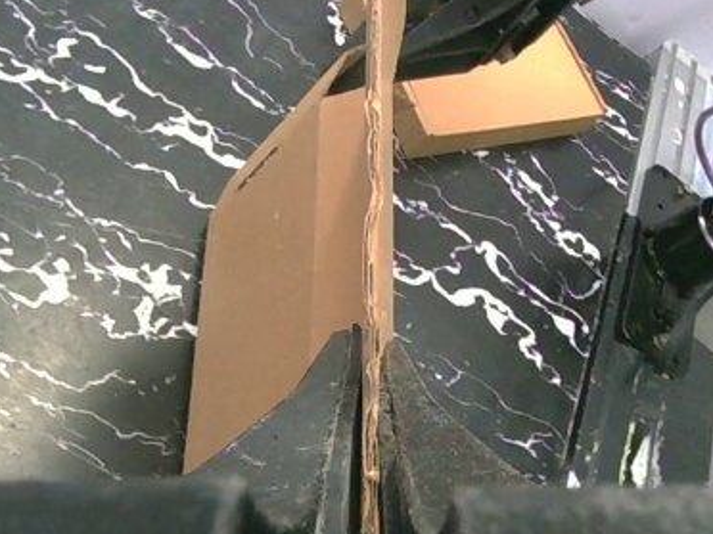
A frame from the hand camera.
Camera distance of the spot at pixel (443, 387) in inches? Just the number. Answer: 18
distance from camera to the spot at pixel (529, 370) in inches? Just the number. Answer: 20
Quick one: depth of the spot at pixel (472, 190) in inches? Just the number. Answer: 22
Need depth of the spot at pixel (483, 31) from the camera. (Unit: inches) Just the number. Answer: 14
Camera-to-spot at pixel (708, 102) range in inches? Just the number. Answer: 31
